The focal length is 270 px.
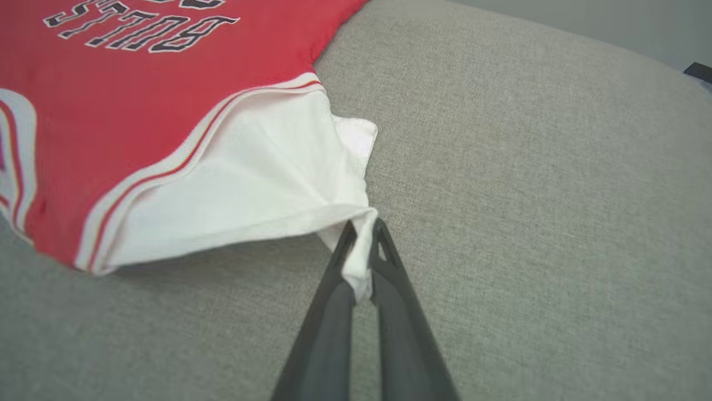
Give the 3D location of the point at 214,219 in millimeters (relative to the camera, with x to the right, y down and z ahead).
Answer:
(-64, 9, 123)

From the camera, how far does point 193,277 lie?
12.8 centimetres

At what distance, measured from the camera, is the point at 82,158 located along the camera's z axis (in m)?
0.14

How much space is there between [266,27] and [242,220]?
168 mm

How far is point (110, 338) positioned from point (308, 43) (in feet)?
0.69

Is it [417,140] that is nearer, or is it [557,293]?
[557,293]

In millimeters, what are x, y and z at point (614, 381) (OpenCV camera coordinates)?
(118, 82, 116)

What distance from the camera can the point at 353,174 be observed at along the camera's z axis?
137 millimetres

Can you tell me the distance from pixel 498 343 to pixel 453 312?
0.02 metres

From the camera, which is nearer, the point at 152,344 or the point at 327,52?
the point at 152,344

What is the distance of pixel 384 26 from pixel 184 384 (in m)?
0.28

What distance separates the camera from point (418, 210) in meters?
0.15

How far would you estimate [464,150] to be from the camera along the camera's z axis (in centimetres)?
16.9

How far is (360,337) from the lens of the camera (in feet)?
0.38

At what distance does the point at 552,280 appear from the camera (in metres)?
0.14

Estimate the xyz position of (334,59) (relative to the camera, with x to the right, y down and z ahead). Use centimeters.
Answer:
(-1.6, -10.6, 20.3)

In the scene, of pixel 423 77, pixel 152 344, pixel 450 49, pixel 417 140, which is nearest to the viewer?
pixel 152 344

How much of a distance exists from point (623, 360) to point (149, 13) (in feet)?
1.26

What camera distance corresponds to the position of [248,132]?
0.461 feet

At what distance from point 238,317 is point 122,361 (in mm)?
53

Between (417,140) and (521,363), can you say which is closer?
(521,363)

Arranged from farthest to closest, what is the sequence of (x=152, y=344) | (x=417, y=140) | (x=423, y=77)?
(x=423, y=77)
(x=417, y=140)
(x=152, y=344)

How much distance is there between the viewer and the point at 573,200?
0.16 metres
